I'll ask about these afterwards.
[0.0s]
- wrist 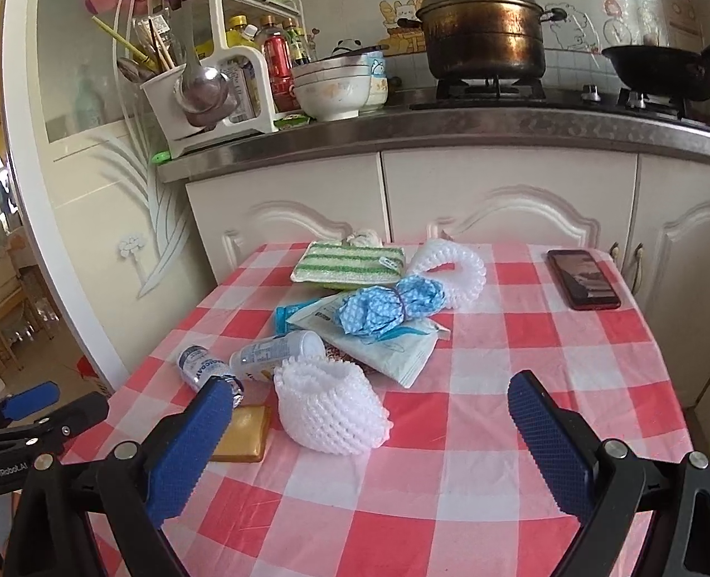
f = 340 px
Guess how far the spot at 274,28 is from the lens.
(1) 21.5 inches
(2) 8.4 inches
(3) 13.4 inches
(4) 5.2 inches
(1) 21.5 inches
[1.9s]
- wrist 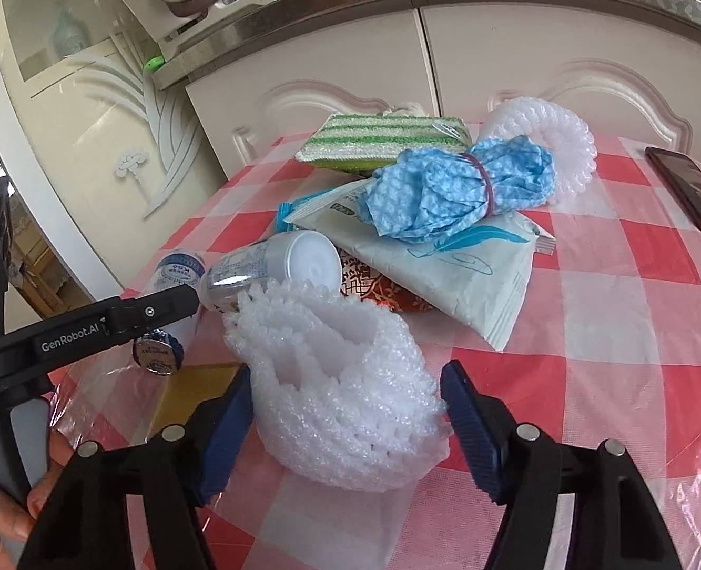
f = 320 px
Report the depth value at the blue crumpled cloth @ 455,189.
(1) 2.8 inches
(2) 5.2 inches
(2) 5.2 inches
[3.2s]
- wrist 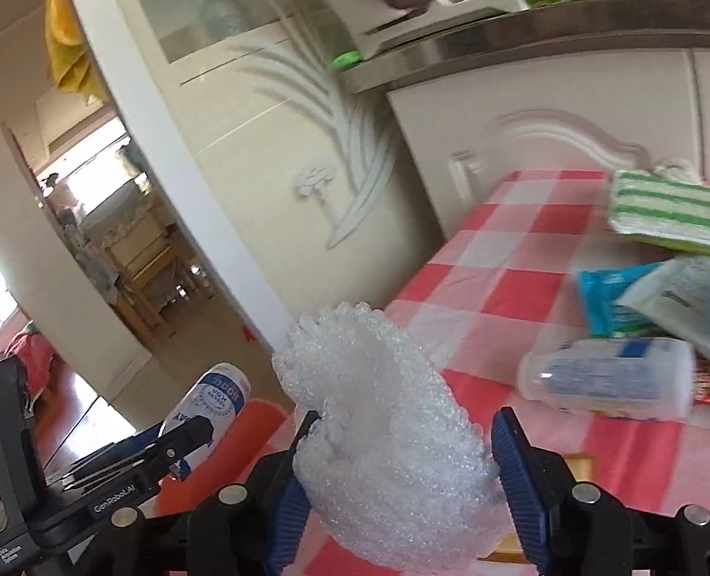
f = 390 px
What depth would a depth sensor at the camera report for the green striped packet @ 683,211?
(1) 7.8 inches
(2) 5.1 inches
(1) 7.8 inches
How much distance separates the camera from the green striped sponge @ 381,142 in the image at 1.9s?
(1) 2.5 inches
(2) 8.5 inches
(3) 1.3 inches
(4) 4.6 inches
(2) 8.5 inches
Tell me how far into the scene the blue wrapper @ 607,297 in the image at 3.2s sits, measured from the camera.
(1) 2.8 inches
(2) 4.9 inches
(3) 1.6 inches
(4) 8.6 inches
(4) 8.6 inches
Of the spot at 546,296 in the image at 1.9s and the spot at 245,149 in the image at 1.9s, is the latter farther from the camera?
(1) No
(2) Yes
(2) Yes
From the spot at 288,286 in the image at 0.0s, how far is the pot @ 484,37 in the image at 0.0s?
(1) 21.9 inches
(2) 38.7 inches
(1) 21.9 inches
